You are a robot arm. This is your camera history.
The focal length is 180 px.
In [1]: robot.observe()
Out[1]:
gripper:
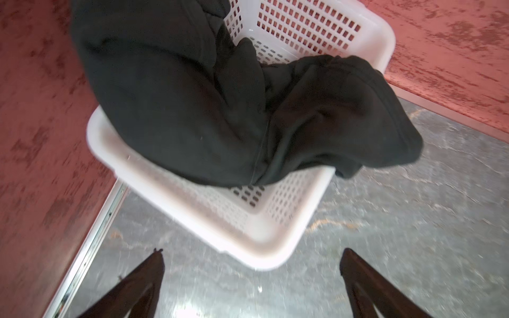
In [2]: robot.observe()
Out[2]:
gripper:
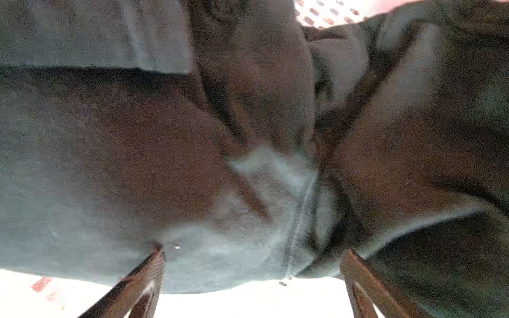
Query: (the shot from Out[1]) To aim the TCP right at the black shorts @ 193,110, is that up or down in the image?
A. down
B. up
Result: B. up
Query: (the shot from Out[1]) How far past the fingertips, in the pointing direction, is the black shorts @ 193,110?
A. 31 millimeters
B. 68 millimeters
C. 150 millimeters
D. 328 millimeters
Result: C. 150 millimeters
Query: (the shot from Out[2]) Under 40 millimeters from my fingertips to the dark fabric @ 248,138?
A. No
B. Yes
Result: A. No
